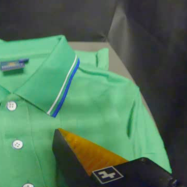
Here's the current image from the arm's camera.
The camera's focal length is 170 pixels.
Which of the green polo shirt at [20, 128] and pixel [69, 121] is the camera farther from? pixel [69, 121]
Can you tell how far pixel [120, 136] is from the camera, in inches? about 6.4 inches
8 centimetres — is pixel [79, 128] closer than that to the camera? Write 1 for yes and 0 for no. 0
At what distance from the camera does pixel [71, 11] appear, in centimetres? about 52.5 centimetres
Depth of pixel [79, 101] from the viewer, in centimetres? about 16.9 centimetres
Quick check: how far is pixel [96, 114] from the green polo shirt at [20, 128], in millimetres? about 75 millimetres
